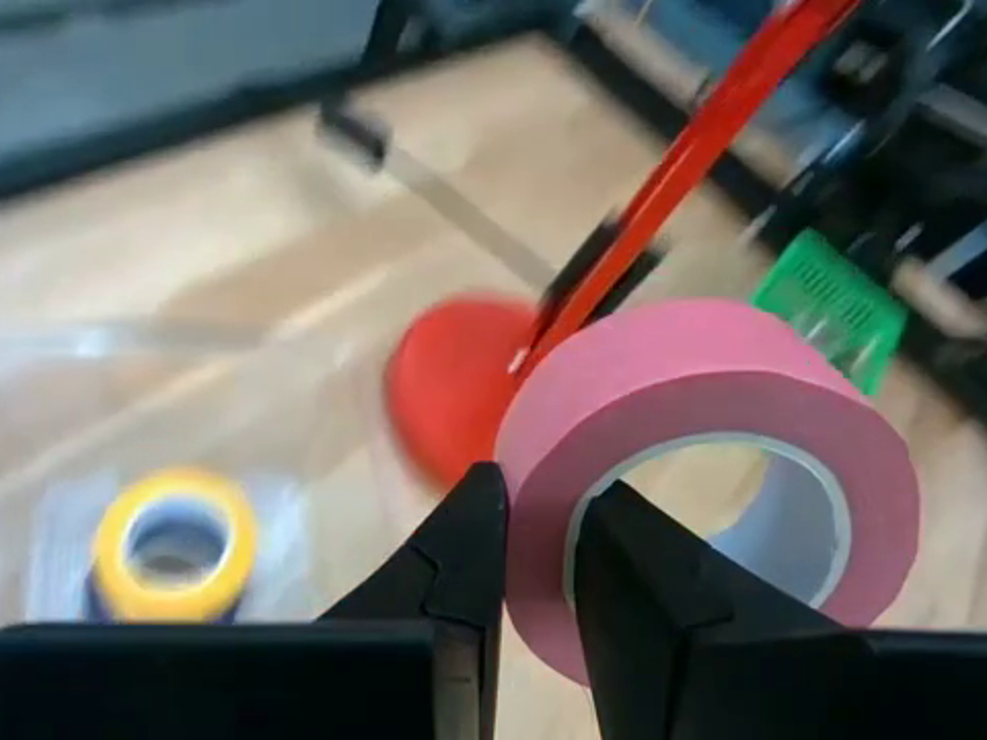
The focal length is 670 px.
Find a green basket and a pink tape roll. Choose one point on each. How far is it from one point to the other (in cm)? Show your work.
Green basket: at (846, 315), depth ≈ 58.3 cm
Pink tape roll: at (685, 371), depth ≈ 8.8 cm
Difference across the image ≈ 30.7 cm
Depth difference = 58.3 - 8.8 = 49.5 cm
Total distance = sqrt(difference across the image^2 + depth difference^2) = sqrt(30.7^2 + 49.5^2) = 58.2 cm
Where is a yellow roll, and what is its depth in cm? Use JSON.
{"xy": [184, 494], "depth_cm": 28.7}
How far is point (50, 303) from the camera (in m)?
0.36
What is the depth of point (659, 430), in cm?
9.1
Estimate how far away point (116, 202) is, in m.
0.41
